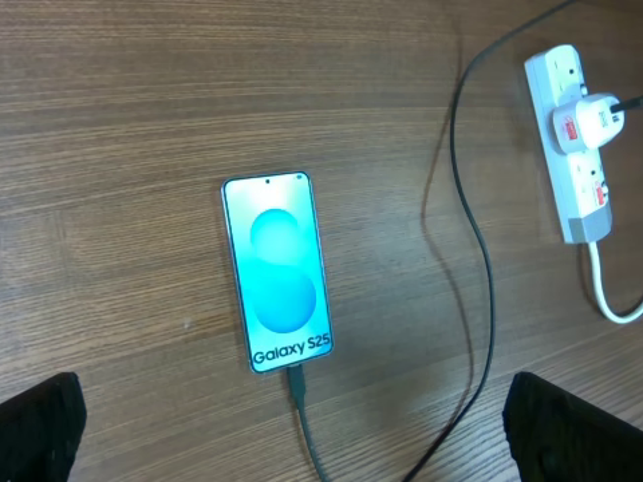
- What's the range from the camera to the phone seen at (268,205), in mm?
- 325mm
- How much do the fingers need to go left or right to get in line with the phone, in mm?
- left 22mm
